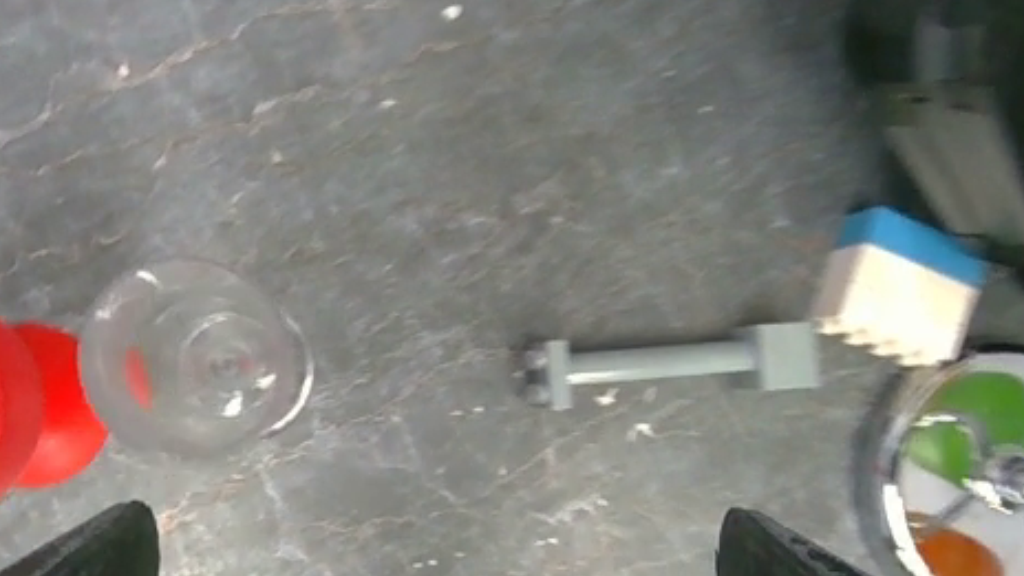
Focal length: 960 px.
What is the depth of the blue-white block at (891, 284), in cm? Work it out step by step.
True span ≈ 7.3 cm
Edges: (829, 260), (969, 315)
Span in the image = sqrt((969 - 829)^2 + (315 - 260)^2) = 150 px
Depth = focal length * true span / span in the image = 960 * 7.3 / 150 = 46.7 cm
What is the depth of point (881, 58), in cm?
32.1
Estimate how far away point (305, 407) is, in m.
0.456
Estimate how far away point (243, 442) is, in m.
0.440
